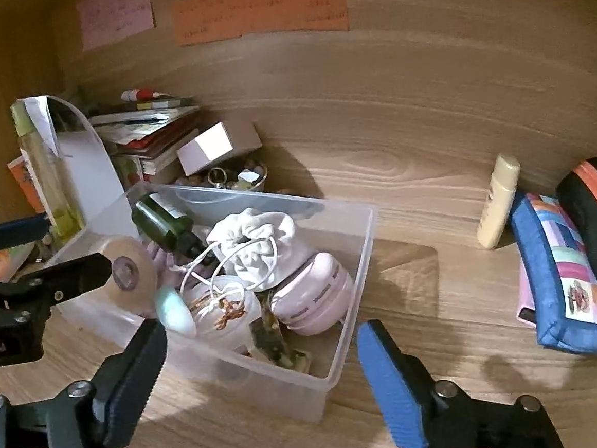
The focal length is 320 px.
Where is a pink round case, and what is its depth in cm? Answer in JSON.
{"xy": [317, 299], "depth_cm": 20.5}
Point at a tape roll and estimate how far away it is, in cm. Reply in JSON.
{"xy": [126, 268], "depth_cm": 22.7}
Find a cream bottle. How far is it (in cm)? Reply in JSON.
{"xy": [496, 201], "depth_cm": 24.6}
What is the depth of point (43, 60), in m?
0.35
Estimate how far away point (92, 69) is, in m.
0.37
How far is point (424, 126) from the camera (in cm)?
28.1
